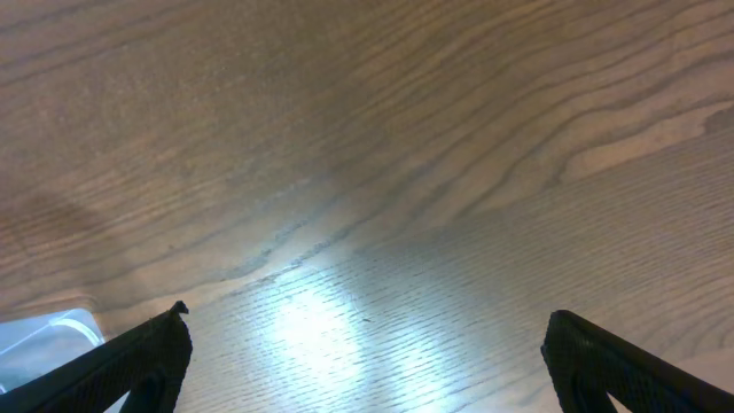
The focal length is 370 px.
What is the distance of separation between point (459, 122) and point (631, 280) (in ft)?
0.607

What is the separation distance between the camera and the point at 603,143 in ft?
0.849

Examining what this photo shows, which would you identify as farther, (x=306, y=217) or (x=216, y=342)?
(x=216, y=342)

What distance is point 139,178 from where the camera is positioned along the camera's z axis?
266 mm

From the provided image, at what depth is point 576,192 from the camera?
0.268 metres

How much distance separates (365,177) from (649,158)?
0.664 ft

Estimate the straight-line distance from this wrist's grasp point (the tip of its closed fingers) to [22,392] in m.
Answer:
0.065

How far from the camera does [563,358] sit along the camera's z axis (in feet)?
0.277

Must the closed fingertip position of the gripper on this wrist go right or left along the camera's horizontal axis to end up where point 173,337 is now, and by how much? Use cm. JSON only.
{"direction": "left", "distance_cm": 4.6}

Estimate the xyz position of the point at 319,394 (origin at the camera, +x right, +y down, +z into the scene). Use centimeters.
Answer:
(-3.7, 15.9, 31.1)

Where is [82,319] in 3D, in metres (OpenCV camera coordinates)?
(-0.225, 0.091, 0.294)

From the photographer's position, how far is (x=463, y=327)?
0.296 metres

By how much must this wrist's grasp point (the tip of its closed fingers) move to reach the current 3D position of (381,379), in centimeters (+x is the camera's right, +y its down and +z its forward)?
(1.5, 11.0, 21.3)

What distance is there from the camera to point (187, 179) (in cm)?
26.6

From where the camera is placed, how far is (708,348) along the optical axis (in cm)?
30.0

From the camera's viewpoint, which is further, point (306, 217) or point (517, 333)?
point (517, 333)

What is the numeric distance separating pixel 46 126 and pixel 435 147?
272mm

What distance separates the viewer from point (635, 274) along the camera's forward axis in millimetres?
284

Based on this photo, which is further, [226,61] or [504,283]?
[504,283]

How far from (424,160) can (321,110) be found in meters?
0.079

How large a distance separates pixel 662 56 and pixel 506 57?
10.4 centimetres

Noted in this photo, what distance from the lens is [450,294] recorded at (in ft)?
0.946

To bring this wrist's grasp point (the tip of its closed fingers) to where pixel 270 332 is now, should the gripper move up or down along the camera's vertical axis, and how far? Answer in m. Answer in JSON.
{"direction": "down", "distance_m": 0.067}

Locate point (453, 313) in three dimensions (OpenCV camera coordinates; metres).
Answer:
(0.071, 0.086, 0.292)

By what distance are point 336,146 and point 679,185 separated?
0.249 m
